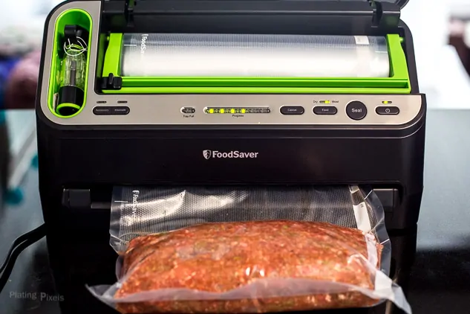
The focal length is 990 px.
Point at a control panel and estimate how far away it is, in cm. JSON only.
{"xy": [247, 111], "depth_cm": 101.4}
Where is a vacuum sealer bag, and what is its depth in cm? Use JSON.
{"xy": [249, 249], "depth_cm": 92.8}
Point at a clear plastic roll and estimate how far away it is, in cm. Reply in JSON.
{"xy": [252, 56], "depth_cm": 104.5}
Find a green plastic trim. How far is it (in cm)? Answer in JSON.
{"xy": [263, 82], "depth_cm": 103.3}
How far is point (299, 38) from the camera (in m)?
1.070
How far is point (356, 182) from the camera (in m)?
1.023
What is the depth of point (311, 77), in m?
1.035
